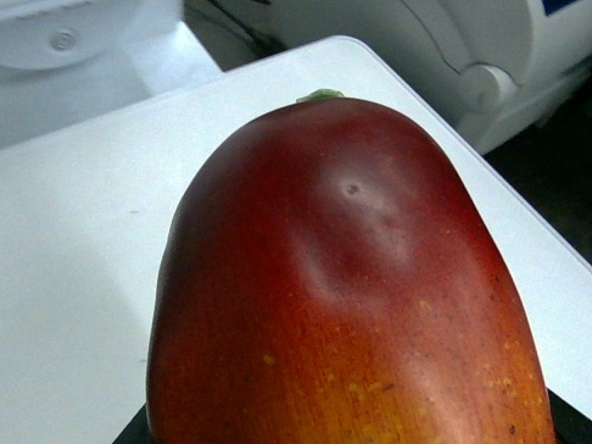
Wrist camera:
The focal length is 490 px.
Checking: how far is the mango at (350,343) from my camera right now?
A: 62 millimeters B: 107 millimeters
A
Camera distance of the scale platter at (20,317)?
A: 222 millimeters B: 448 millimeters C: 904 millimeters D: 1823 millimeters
A
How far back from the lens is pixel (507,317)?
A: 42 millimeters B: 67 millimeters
B
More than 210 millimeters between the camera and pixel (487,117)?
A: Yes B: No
A
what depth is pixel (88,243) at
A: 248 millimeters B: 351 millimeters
A
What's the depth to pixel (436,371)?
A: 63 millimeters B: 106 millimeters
A
